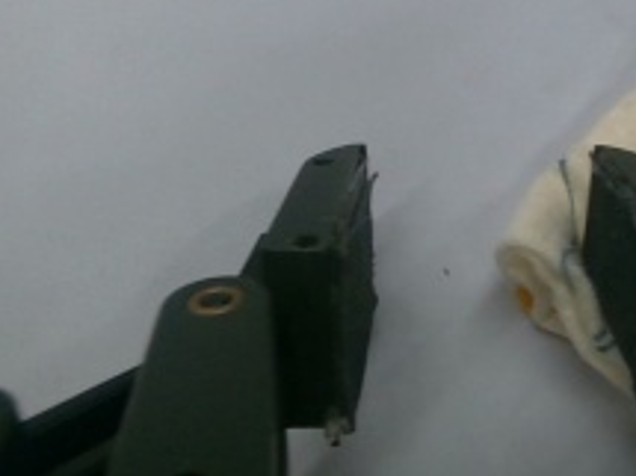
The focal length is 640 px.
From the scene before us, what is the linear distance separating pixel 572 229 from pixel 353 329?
0.038 meters

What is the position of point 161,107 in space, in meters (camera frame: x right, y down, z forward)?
(-0.030, -0.026, 0.135)

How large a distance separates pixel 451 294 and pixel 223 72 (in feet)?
0.219

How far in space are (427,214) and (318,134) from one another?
0.028 m

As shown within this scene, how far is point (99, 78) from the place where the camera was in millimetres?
140

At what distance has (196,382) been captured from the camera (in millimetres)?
65

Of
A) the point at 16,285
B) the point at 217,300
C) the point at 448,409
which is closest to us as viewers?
the point at 217,300

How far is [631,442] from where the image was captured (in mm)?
95

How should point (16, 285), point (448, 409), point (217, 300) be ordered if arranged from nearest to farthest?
point (217, 300), point (448, 409), point (16, 285)

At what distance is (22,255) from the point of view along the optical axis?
124 millimetres

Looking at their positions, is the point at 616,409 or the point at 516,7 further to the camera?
the point at 516,7

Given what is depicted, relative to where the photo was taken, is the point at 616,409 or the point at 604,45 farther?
the point at 604,45

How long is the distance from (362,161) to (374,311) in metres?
0.026

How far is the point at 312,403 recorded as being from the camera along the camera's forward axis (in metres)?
0.081

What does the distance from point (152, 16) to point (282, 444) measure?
4.40 inches

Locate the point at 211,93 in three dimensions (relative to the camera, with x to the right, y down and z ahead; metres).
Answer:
(-0.021, -0.029, 0.135)

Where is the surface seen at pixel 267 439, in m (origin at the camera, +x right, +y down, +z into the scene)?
(-0.004, 0.017, 0.057)

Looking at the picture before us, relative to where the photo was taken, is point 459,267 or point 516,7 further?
point 516,7

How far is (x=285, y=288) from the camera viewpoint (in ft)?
0.255

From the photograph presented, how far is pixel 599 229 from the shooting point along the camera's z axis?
88 millimetres

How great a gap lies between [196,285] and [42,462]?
0.023 m

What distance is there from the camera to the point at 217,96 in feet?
0.441

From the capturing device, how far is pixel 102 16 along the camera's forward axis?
5.81 inches
